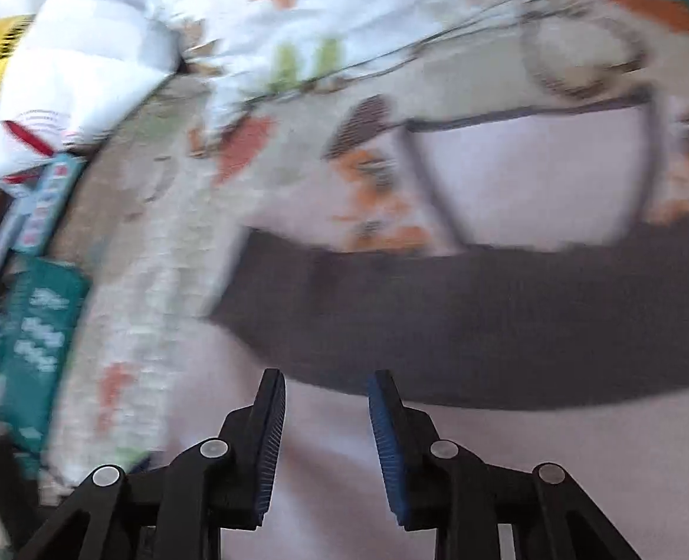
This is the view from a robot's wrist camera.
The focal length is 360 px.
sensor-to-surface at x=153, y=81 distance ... 0.499 metres
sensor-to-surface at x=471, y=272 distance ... 0.166 metres
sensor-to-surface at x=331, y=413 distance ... 0.166 metres
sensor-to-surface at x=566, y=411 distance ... 0.117 metres
